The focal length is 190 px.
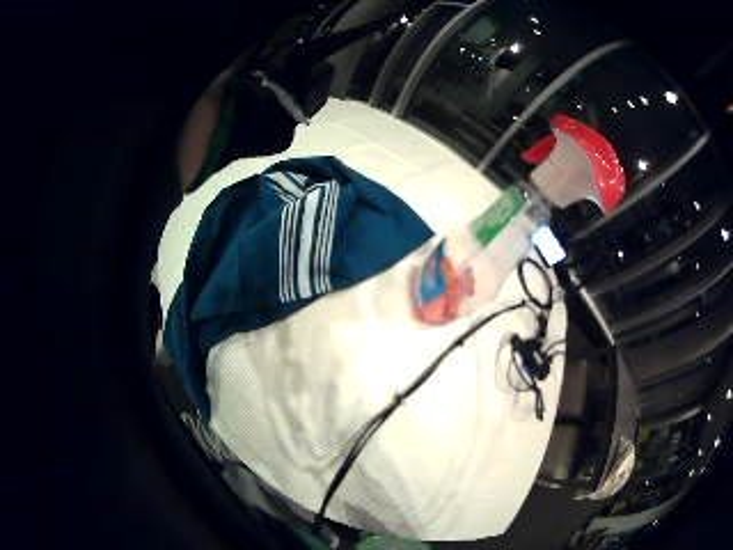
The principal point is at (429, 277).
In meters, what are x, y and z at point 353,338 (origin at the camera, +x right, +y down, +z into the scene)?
(-0.099, 0.079, 0.225)

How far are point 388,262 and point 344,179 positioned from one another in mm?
188

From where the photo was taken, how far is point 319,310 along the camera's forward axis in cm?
22.0

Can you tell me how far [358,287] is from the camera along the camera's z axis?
25.9cm

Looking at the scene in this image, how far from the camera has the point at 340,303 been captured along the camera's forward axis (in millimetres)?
237

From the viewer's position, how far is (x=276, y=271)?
0.193m

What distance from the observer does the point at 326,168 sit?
0.283 metres

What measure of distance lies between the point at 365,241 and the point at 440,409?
283 mm

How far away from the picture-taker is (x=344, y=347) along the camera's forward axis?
214mm

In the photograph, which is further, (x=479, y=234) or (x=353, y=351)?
(x=353, y=351)

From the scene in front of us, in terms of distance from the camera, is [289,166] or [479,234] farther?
[289,166]

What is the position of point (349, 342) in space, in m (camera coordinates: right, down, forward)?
(-0.104, 0.084, 0.219)

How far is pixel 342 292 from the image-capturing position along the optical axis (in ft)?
0.806

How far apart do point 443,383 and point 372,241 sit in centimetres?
25.0

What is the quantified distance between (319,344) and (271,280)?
0.350ft

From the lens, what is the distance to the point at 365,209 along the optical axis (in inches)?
12.85

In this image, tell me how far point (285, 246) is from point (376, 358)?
0.194 m

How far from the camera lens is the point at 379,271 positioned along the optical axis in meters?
0.280

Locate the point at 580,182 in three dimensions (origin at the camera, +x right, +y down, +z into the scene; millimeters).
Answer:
(93, -58, 80)

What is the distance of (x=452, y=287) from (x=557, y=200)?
5.03 inches
